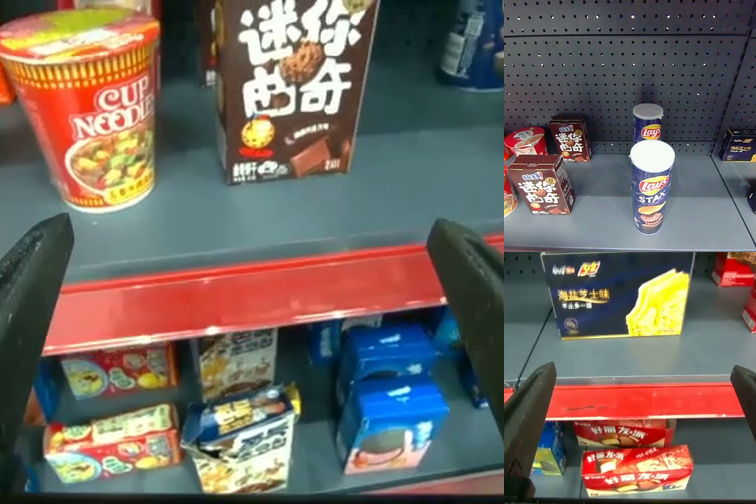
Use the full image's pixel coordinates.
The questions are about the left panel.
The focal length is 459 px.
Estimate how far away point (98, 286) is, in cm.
24.1
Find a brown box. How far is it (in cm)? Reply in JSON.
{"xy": [291, 84], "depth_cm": 28.2}
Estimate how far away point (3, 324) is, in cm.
8.6
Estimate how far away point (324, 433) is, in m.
0.62
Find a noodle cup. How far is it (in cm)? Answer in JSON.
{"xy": [97, 105], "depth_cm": 24.0}
